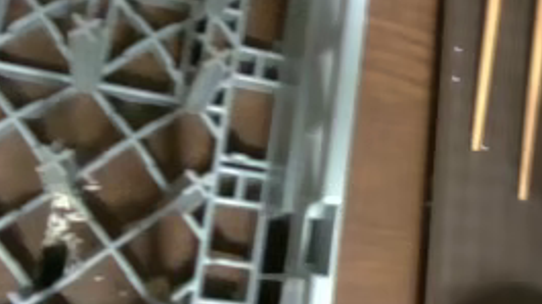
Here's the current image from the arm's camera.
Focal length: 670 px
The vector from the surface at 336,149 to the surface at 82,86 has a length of 13cm.
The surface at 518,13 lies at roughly 43cm from the camera.
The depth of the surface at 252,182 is 36cm.
